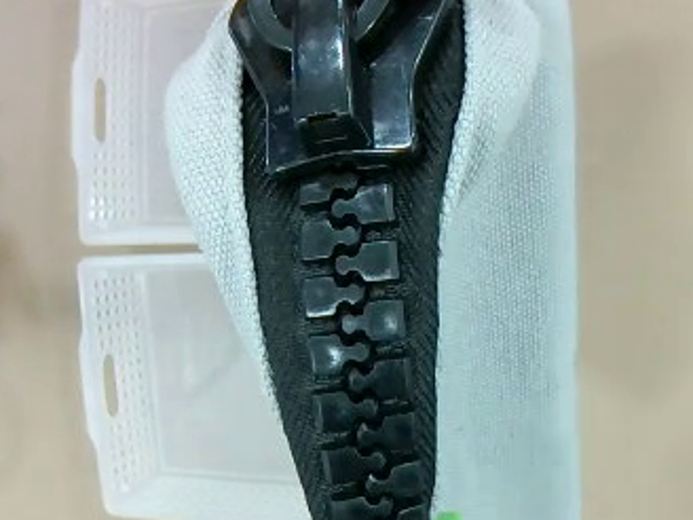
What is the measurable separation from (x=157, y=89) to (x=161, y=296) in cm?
17.6

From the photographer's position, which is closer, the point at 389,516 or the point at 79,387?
the point at 389,516

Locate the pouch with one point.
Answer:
[522, 206]

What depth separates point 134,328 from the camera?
638mm

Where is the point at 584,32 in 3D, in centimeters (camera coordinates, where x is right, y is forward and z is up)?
(17.1, 52.9, 17.0)

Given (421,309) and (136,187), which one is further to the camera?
(136,187)

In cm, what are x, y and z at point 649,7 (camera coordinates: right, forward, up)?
(21.7, 51.3, 19.0)

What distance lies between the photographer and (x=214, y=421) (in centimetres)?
63.9

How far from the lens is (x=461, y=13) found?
101 mm

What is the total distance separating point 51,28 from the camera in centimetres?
65.3

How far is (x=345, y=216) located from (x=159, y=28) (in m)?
0.59

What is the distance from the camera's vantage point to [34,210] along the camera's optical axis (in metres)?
0.68

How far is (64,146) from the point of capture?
2.163 feet

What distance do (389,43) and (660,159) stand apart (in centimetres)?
47.9

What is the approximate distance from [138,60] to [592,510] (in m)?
0.52

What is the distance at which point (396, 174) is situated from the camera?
0.09 metres

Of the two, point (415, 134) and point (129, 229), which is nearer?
point (415, 134)

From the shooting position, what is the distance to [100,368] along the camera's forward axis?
23.33 inches
